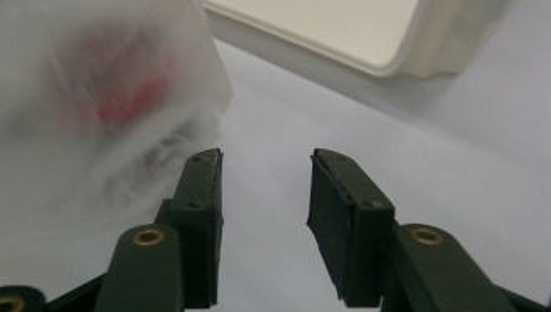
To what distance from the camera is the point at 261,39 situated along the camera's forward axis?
0.275 m

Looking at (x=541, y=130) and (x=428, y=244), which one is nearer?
(x=428, y=244)

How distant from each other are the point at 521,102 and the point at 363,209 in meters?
0.190

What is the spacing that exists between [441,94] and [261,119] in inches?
4.31

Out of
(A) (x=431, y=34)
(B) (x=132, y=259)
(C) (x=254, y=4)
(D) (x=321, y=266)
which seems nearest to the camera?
(B) (x=132, y=259)

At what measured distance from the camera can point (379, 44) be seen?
26.0 centimetres

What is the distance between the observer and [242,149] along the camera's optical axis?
217 mm

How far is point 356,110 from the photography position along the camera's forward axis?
226 millimetres

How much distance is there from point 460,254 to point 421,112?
16.5 cm

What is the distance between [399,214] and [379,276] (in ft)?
0.368

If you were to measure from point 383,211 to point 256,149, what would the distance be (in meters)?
0.144

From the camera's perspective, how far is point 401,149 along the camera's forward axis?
207mm

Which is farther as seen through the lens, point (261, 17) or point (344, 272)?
point (261, 17)

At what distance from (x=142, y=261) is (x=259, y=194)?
0.138 meters

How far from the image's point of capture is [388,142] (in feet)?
0.691

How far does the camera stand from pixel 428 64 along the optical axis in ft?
0.728

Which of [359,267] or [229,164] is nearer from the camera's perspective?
[359,267]

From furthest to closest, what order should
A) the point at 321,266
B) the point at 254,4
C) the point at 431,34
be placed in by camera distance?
the point at 254,4, the point at 431,34, the point at 321,266

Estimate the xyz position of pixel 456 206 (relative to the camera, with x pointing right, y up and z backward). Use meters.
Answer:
(0.089, -0.025, -0.185)

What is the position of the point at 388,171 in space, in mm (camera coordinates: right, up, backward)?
(60, -8, -200)

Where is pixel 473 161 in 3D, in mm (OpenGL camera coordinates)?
(103, -3, -199)

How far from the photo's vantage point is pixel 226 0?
1.023ft

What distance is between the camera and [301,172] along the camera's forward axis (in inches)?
8.04
